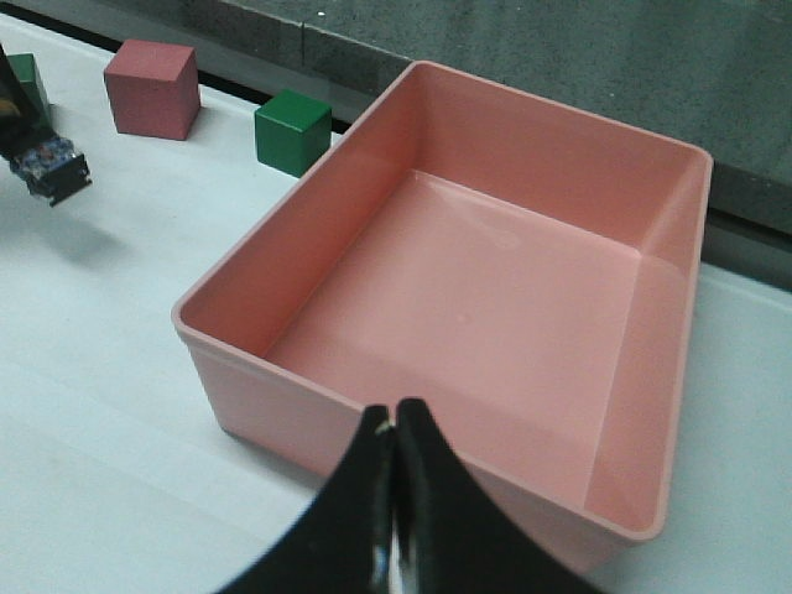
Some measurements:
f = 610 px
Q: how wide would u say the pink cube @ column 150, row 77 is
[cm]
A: 7.9
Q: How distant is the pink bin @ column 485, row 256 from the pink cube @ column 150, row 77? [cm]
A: 31.3
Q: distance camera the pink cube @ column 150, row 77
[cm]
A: 50.7
